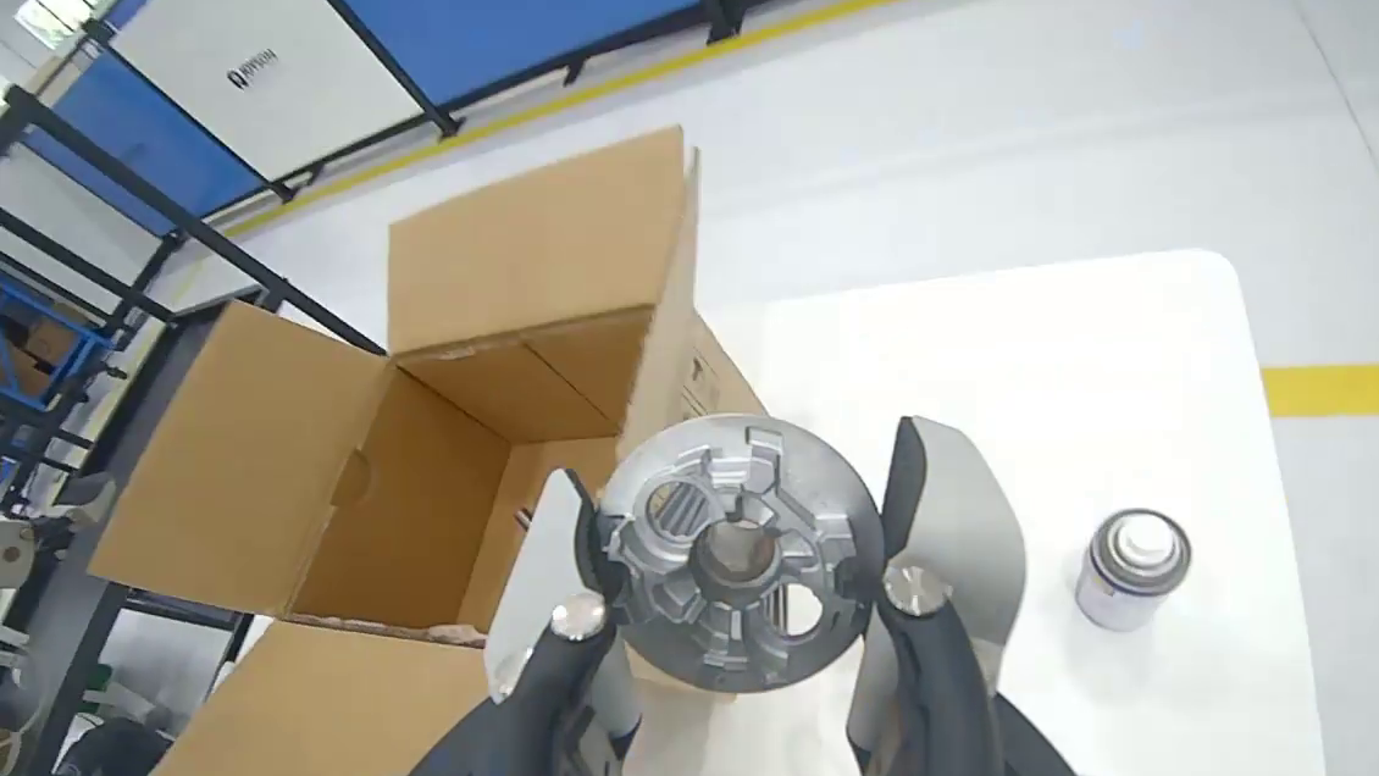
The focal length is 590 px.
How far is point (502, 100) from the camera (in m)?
2.681
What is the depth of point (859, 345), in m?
0.518
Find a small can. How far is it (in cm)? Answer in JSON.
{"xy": [1135, 570], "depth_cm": 28.2}
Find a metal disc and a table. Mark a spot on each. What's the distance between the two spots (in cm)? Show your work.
Metal disc: pixel (735, 638), depth ≈ 12.0 cm
Table: pixel (1098, 383), depth ≈ 42.2 cm
Offset in the image plane ≈ 26.4 cm
Depth offset = 42.2 - 12.0 = 30.2 cm
Total distance = √(offset in the image plane² + depth offset²) = √(26.4² + 30.2²) = 40.1 cm
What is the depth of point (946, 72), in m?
1.635
